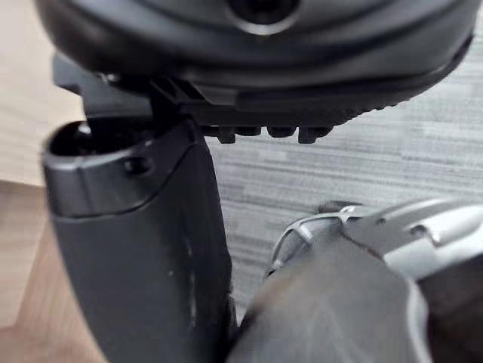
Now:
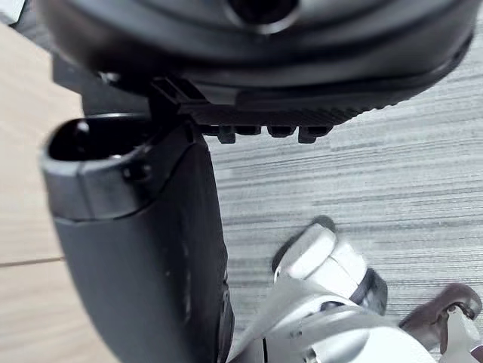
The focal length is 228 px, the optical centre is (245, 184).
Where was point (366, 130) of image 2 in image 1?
[450, 145]
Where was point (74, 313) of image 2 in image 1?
hidden
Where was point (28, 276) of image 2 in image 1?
hidden
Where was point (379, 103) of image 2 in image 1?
on the gripper
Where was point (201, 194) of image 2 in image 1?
on the gripper
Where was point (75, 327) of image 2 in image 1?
hidden
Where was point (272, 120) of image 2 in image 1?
on the gripper
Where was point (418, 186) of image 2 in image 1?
out of view
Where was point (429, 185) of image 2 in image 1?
out of view
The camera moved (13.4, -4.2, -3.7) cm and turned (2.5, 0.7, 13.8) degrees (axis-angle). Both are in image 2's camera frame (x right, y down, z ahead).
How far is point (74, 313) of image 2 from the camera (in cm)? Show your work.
In image 1: hidden, so can't triangulate
Depth ≈ 50.4 cm
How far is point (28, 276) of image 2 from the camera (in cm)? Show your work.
In image 1: hidden, so can't triangulate
Depth ≈ 42.1 cm
